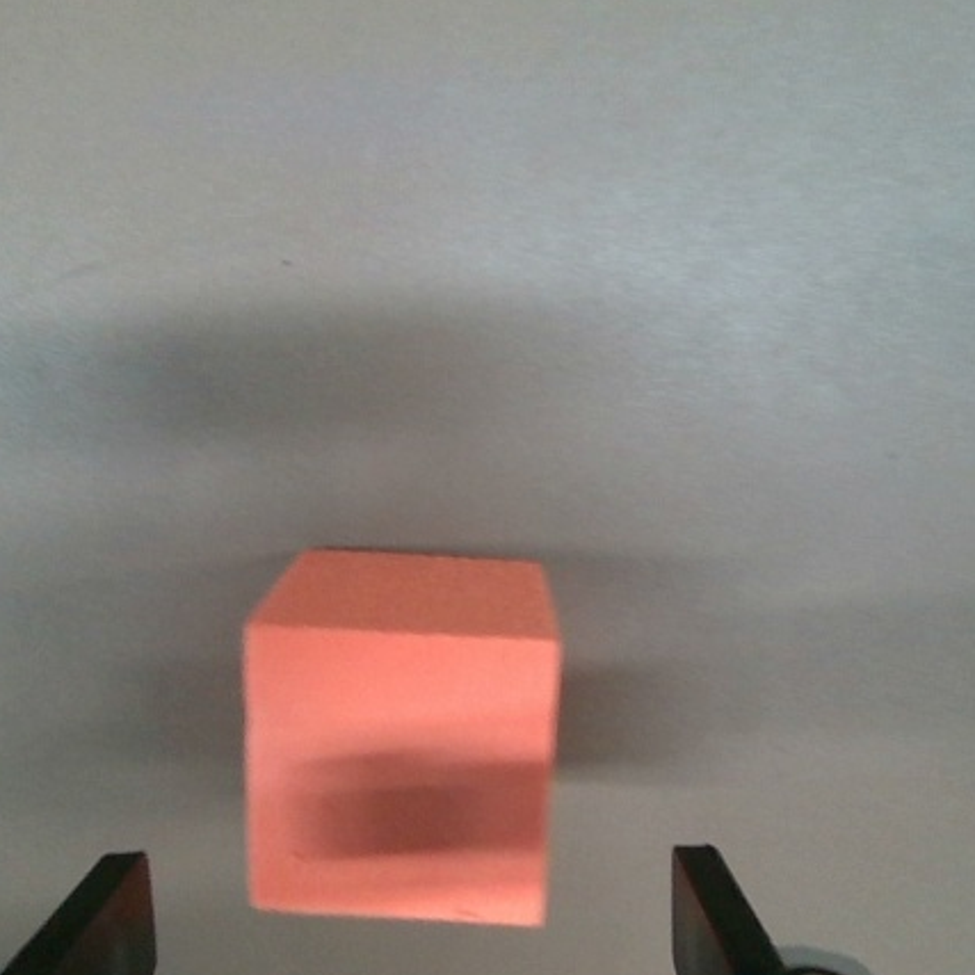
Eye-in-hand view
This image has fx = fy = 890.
[INFO] TCP line-up move for the orange block (m; use signs: + is right and up): -0.003, 0.033
[INFO] forward gripper travel left to the orange block (m): 0.011
